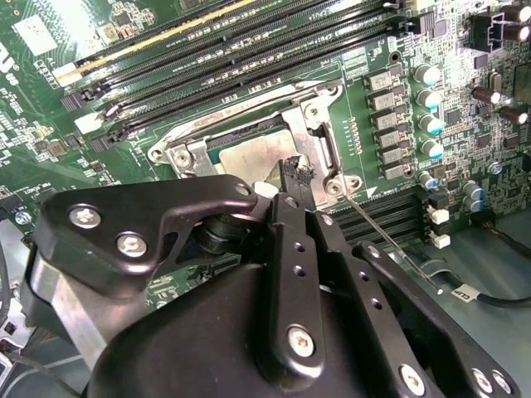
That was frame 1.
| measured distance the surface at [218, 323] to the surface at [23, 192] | 0.162 metres. |
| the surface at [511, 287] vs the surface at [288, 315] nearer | The surface at [288, 315]. |
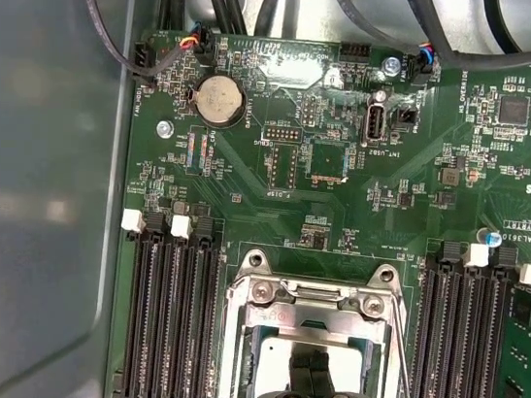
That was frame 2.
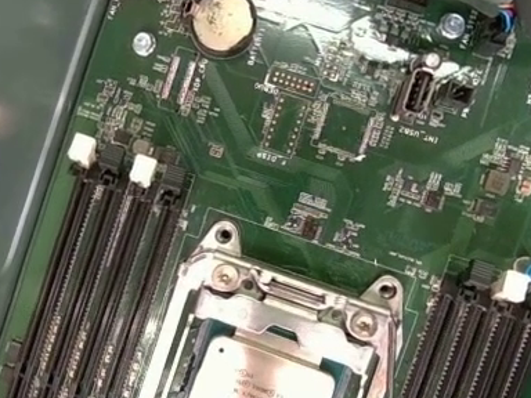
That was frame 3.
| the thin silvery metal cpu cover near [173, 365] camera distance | 0.175 metres. |
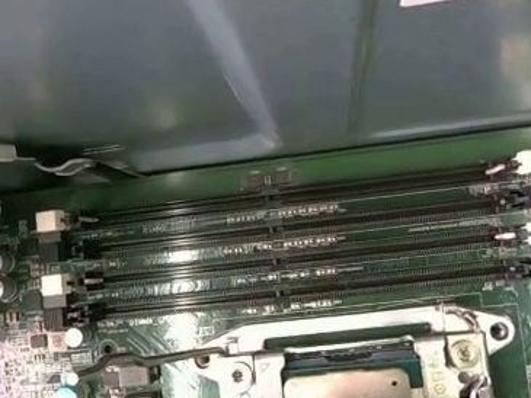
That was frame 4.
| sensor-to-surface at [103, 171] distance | 0.196 metres. |
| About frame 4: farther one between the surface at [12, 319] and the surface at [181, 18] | The surface at [12, 319]. |
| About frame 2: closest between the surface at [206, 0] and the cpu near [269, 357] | The cpu near [269, 357]. |
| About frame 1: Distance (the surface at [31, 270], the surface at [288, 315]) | 0.060 metres. |
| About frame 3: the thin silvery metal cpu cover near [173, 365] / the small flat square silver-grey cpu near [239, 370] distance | 0.022 metres. |
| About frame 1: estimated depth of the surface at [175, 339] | 0.062 metres. |
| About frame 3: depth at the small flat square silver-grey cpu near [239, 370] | 0.174 metres. |
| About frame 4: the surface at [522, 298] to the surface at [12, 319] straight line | 0.168 metres. |
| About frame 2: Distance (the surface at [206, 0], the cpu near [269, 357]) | 0.165 metres. |
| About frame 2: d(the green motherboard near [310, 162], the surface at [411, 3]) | 0.070 metres. |
